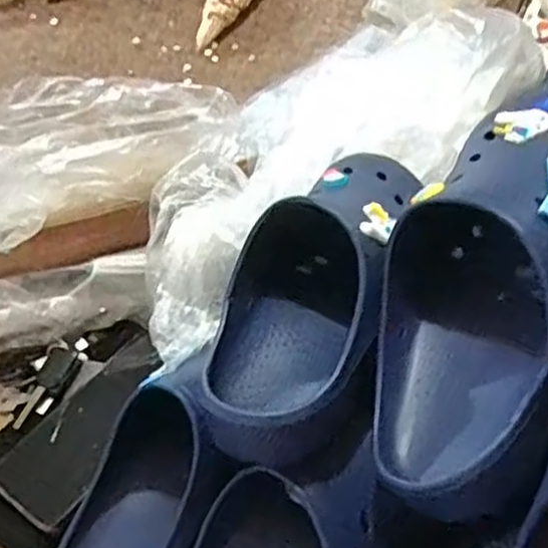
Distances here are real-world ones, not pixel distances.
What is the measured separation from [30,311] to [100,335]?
0.209 feet

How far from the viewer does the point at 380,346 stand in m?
0.432

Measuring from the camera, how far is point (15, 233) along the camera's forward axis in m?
0.617

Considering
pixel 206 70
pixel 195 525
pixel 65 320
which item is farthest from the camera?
pixel 206 70

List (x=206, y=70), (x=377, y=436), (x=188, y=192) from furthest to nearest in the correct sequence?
(x=206, y=70)
(x=188, y=192)
(x=377, y=436)

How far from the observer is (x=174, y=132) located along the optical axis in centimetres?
60.8

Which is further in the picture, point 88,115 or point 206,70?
point 206,70

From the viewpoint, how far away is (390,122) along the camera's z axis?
0.582m

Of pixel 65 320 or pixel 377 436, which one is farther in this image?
pixel 65 320

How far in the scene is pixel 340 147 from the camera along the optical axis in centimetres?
56.4

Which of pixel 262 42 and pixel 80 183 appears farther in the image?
pixel 262 42

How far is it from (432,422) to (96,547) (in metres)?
0.250

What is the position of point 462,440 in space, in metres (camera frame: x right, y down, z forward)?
(0.104, 0.092, 0.392)

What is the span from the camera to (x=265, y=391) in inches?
16.74

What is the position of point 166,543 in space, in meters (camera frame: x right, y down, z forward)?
(-0.068, 0.170, 0.453)

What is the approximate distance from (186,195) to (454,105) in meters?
0.226

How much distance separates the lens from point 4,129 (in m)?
0.627

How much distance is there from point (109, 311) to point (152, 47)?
1.573ft

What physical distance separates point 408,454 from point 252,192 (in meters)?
0.251

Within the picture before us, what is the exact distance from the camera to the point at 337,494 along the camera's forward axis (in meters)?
0.430

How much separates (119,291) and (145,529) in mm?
220

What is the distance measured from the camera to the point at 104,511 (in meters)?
0.505

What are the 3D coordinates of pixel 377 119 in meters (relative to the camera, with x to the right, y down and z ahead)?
(0.085, -0.125, 0.581)
